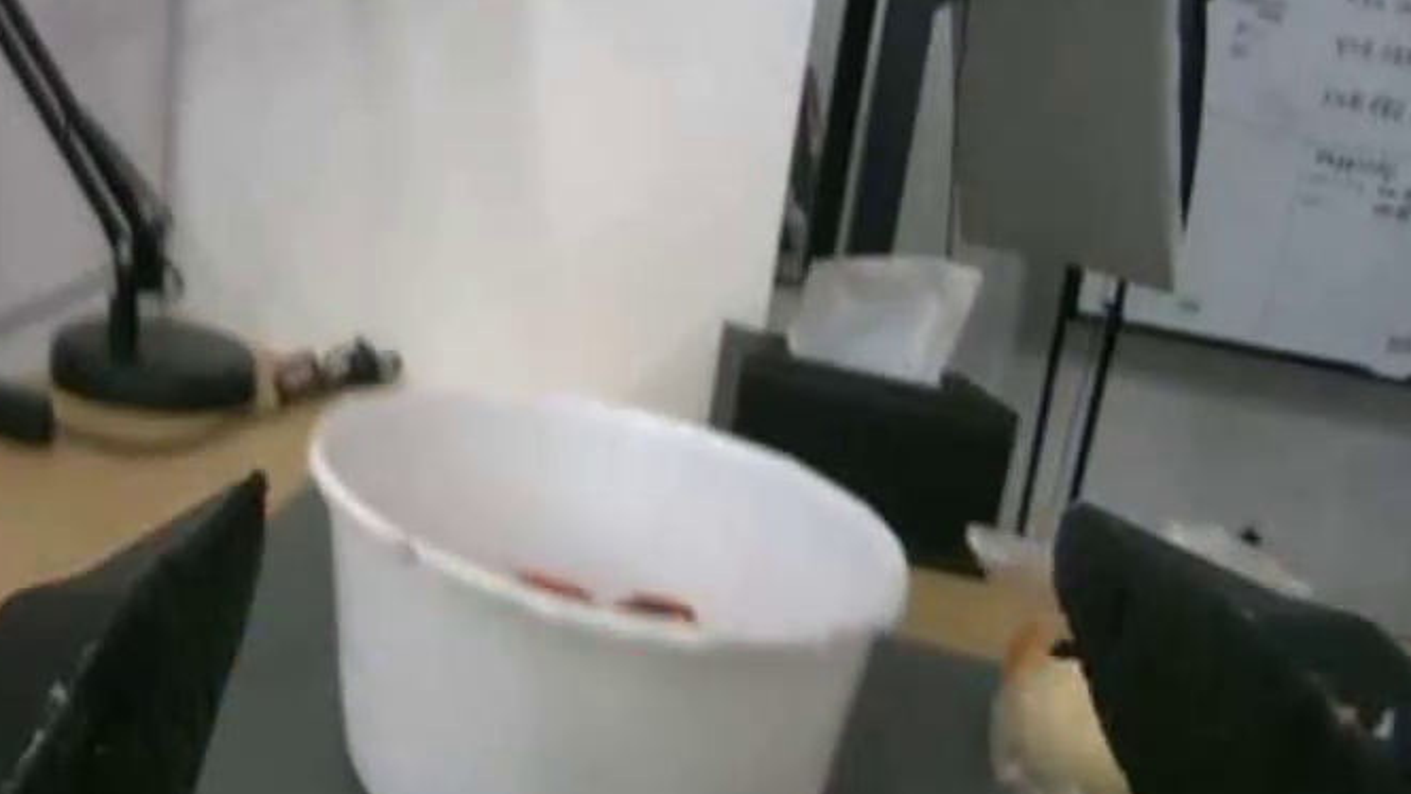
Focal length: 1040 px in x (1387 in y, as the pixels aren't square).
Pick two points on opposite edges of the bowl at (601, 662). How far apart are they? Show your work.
Actual size ~ 18.1 cm
Opposite edges: (336, 594), (844, 725)
Size in pixels = sqrt((844 - 336)**2 + (725 - 594)**2) = 525 px
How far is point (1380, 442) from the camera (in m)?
3.014
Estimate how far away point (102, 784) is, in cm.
8.8
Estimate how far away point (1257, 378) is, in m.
3.036
